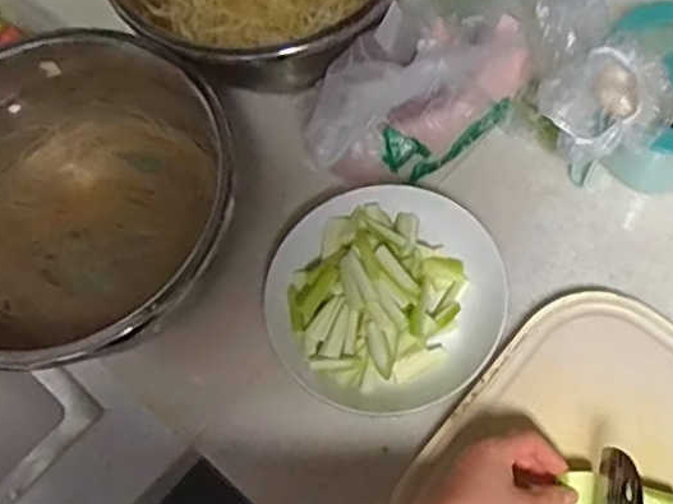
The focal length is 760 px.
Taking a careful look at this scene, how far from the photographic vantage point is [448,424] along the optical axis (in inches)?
23.77

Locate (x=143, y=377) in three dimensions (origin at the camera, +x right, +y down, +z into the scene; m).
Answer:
(-0.166, 0.111, 0.684)

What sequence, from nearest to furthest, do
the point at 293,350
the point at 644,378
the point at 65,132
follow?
the point at 644,378
the point at 293,350
the point at 65,132

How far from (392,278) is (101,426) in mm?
283

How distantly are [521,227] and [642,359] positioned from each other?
164 mm

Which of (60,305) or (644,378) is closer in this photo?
(644,378)

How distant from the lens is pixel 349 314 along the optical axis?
0.630m

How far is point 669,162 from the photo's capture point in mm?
675

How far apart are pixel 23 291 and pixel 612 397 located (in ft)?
1.661

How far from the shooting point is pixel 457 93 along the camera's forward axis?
0.670 metres

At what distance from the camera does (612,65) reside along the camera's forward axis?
61.5 centimetres

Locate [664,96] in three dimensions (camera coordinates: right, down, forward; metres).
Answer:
(0.251, -0.119, 0.564)

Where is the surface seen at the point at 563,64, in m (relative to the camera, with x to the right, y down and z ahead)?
(0.203, -0.166, 0.670)

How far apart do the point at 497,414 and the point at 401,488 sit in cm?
9.8

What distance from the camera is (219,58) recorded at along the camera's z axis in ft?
2.301

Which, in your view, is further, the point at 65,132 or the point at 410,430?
the point at 65,132

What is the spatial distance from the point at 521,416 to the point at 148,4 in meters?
0.511

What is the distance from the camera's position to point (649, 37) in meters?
0.651

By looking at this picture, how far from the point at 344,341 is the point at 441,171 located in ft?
0.657

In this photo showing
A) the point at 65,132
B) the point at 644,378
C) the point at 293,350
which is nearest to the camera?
the point at 644,378

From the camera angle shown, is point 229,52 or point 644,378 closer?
point 644,378

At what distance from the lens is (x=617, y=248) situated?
26.07 inches

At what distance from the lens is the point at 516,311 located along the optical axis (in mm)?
650
